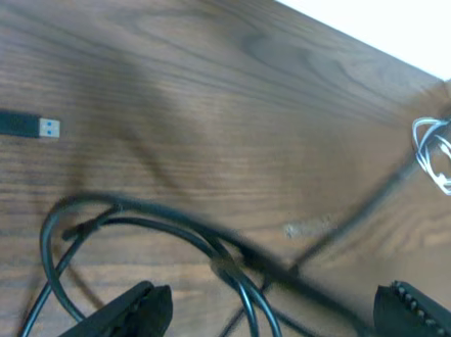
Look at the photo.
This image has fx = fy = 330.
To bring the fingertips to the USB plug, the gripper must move 0.171 m left, 0.010 m up and 0.146 m forward.
